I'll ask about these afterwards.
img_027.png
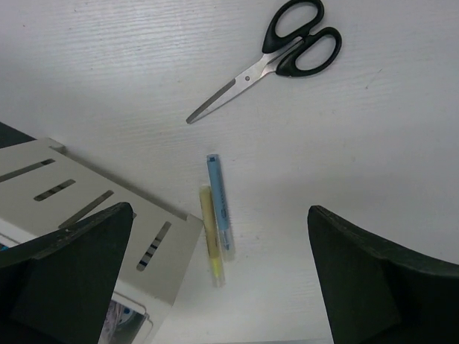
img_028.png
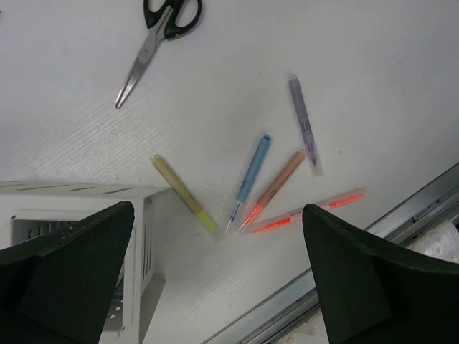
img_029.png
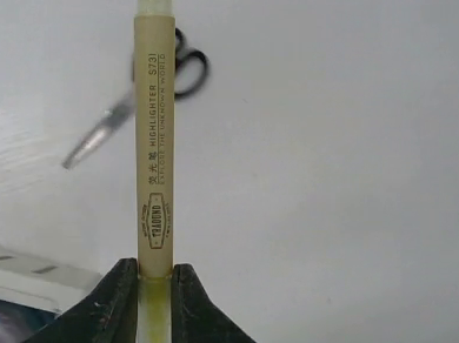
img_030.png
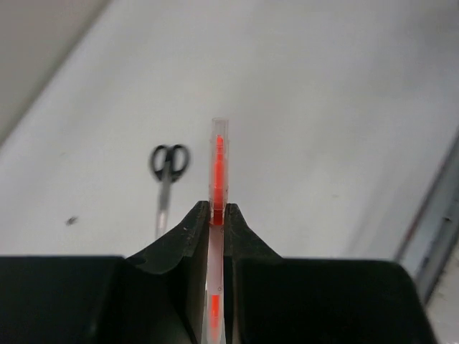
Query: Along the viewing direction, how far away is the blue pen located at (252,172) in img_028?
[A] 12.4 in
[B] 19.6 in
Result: A
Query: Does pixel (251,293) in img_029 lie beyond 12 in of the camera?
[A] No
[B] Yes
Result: B
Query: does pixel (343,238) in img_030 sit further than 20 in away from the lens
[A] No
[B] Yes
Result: A
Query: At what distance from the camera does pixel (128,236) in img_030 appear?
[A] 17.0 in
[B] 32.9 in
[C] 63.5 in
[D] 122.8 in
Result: A
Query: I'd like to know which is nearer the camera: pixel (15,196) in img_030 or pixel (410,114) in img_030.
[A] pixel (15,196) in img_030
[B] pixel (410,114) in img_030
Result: B
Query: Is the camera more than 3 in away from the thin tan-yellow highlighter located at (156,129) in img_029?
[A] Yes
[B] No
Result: A
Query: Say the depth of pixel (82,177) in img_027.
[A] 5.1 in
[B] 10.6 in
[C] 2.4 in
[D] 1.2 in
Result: B
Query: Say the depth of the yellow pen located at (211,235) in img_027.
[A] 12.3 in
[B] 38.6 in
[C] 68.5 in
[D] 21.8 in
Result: A
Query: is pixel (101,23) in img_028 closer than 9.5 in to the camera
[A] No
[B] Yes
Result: A
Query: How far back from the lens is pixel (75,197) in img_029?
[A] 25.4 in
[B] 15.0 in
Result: B
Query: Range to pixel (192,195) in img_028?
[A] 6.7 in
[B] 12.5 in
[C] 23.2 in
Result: B
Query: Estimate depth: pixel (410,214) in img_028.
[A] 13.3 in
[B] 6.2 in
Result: A
